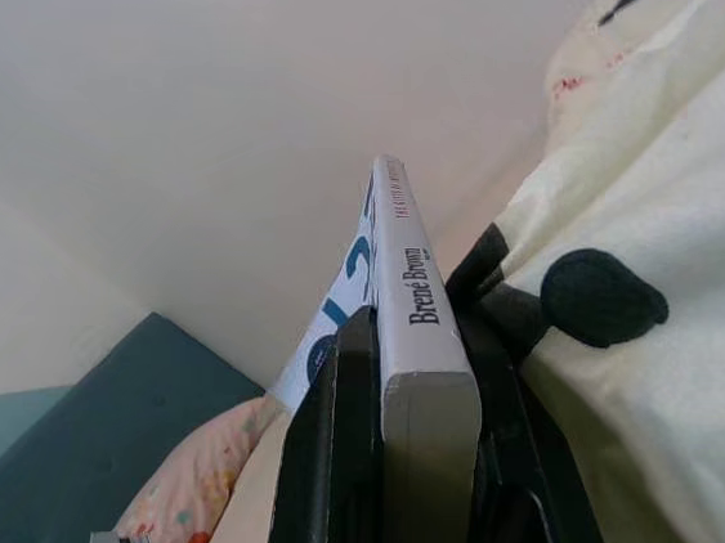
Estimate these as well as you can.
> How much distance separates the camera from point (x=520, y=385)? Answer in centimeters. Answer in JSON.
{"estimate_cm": 7.3}
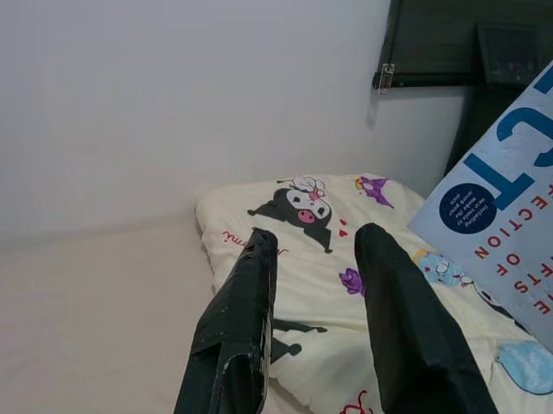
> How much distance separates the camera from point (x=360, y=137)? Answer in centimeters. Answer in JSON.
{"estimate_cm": 105.6}
